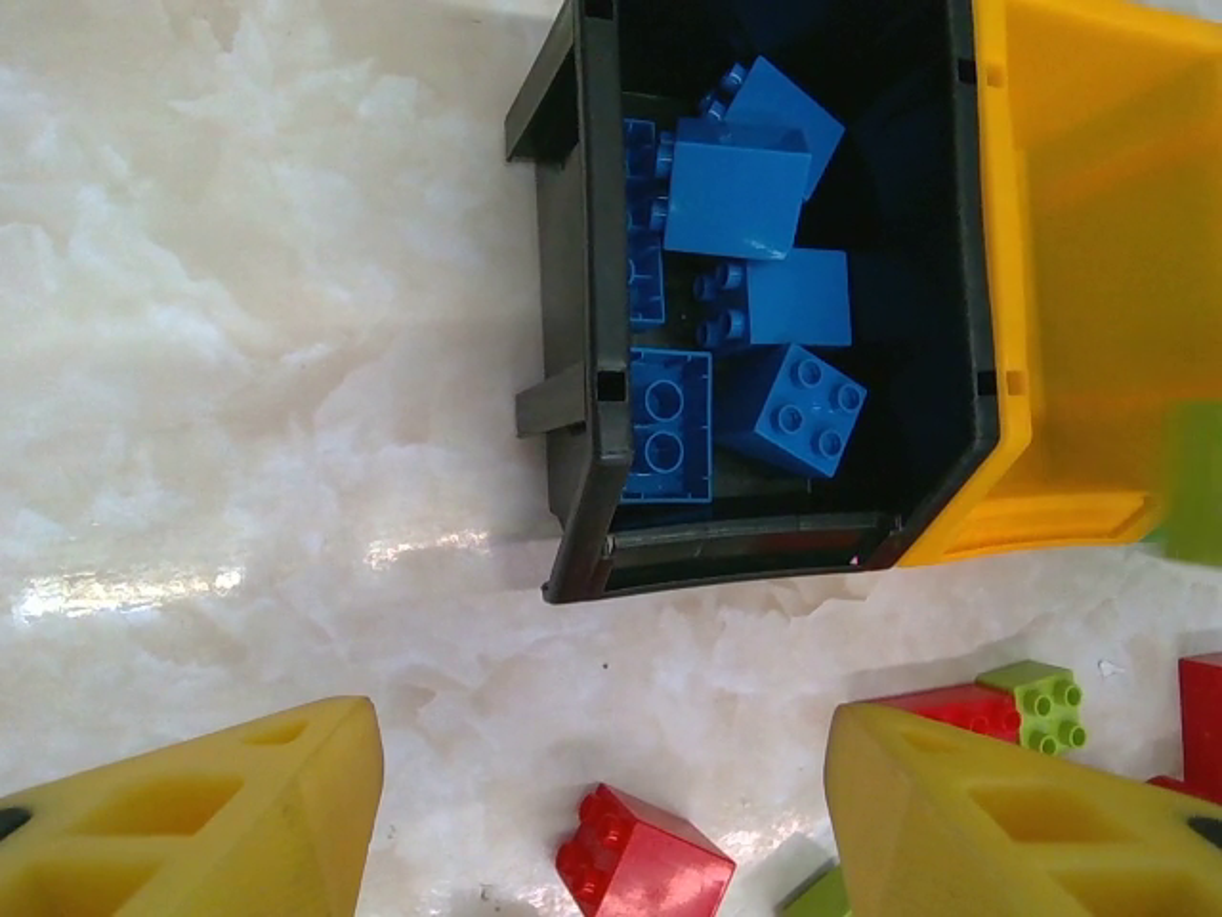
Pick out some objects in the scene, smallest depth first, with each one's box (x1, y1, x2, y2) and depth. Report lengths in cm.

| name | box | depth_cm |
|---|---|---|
| blue toy block | [640, 118, 811, 260] | 21.6 |
| red toy block | [556, 785, 735, 917] | 21.7 |
| blue toy block | [714, 346, 867, 478] | 23.0 |
| blue toy block | [622, 348, 712, 504] | 23.0 |
| black plastic bin | [506, 0, 999, 602] | 23.0 |
| blue toy block | [624, 118, 666, 331] | 23.2 |
| blue toy block | [703, 57, 844, 199] | 23.9 |
| blue toy block | [695, 248, 852, 355] | 24.2 |
| green toy block | [1163, 403, 1222, 567] | 27.0 |
| yellow plastic bin | [901, 0, 1222, 565] | 28.4 |
| green toy block | [978, 661, 1088, 755] | 28.6 |
| red toy block | [1180, 653, 1222, 797] | 33.7 |

